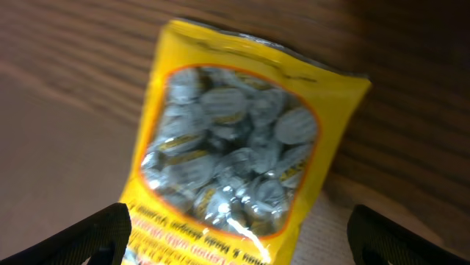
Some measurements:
**Gripper pointing at the yellow packet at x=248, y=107 with under 20 mm of offset from its axis? Return a boolean.**
False

**How far forward is the yellow packet, measured from the fingertips along where the gripper points (millimeters)?**
39 mm

